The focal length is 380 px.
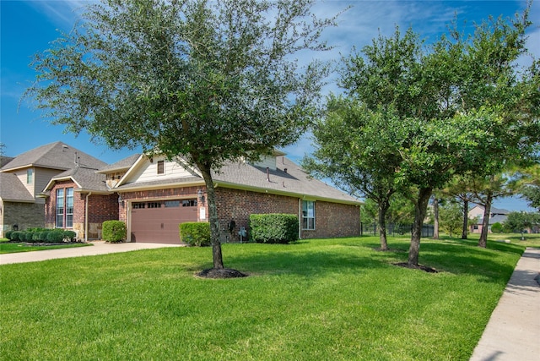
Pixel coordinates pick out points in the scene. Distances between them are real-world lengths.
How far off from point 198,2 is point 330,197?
58.3ft

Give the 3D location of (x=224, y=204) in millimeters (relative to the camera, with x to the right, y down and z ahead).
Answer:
(-2045, 1050, 16828)

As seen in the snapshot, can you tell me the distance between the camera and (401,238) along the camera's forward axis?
24.3 meters

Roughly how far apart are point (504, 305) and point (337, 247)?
8385mm

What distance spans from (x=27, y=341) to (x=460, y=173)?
941cm

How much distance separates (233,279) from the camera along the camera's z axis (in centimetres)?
776

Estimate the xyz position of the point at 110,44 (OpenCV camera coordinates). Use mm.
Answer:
(-3254, -2765, 7703)

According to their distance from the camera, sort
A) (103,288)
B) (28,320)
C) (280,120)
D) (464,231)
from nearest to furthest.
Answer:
1. (28,320)
2. (103,288)
3. (280,120)
4. (464,231)

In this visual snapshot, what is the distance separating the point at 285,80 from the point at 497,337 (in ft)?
20.3

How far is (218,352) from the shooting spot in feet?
13.3

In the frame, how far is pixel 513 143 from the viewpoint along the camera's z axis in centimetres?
897

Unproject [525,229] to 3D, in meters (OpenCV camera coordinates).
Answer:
(42.30, 8.11, 62.72)

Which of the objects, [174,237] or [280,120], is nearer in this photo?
[280,120]

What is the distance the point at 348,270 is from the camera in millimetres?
9234

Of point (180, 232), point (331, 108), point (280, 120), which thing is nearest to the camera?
point (280, 120)

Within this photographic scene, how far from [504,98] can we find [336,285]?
223 inches

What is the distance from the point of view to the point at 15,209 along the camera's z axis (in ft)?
84.2

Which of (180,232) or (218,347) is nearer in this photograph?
(218,347)

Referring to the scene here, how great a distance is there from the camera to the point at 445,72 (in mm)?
8758

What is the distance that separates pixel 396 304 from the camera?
20.1 ft

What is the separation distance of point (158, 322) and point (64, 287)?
124 inches

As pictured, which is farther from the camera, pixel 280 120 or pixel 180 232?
pixel 180 232

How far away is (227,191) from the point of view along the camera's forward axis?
17109mm
